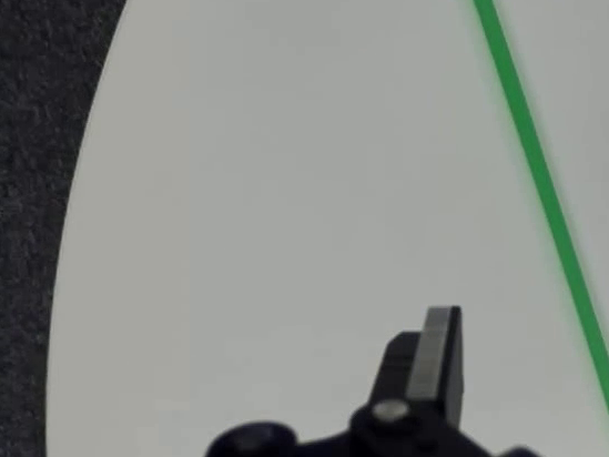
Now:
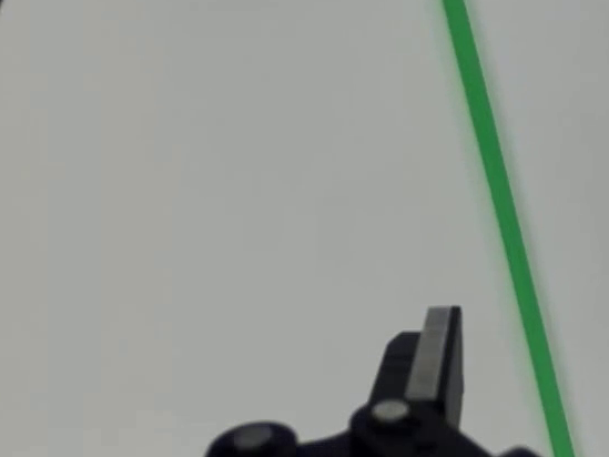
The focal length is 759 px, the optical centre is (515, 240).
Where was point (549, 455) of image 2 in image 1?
[596, 393]
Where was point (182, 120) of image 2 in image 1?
[270, 142]
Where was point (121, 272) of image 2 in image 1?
[227, 273]
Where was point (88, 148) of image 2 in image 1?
[190, 172]
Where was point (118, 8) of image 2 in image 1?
[207, 52]
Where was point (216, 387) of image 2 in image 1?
[315, 362]
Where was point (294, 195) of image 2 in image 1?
[369, 198]
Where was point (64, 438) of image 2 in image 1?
[188, 416]
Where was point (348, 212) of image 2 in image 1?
[416, 208]
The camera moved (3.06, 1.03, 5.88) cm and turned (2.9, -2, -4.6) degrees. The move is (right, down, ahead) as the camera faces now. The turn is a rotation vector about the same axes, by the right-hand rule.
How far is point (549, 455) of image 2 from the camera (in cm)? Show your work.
Match in image 1: (596, 393)
Lens distortion: small
Corrected for the turn = (596, 393) rotated by (-2.9, 2, 4.6) degrees = (610, 441)
Disparity in x = 610 - 549 = 61 px
Pixels from centre = 610 - 515 = 95 px
Depth = (focal length * move right - pixels from centre * move ahead) / disparity = (759 * 3.06 - 95 * 5.88) / 61 = (2322.54 - 558.6) / 61 = 1763.94 / 61 = 28.9 cm
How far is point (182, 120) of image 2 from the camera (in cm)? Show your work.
Match in image 1: (270, 142)
Lens distortion: small
Corrected for the turn = (270, 142) rotated by (-2.9, 2, 4.6) degrees = (307, 164)
Disparity in x = 307 - 182 = 125 px
Pixels from centre = 307 - 515 = -208 px
Depth = (focal length * move right - pixels from centre * move ahead) / disparity = (759 * 3.06 - (-208) * 5.88) / 125 = (2322.54 - (-1223.04)) / 125 = 3545.58 / 125 = 28.4 cm
